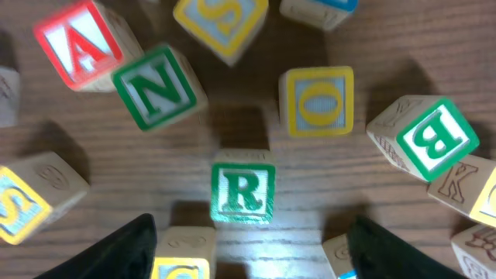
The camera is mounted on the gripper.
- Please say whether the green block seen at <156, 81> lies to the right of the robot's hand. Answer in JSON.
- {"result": false}
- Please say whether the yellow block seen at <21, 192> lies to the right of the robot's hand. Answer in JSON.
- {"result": false}
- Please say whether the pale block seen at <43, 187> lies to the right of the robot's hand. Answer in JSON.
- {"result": false}
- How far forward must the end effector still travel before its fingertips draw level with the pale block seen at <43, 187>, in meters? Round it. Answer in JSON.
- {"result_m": 0.03}
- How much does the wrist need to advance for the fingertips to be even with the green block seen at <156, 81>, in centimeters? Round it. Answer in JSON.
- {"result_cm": 4}
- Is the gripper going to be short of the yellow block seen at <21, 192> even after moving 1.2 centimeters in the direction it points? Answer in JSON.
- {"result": true}
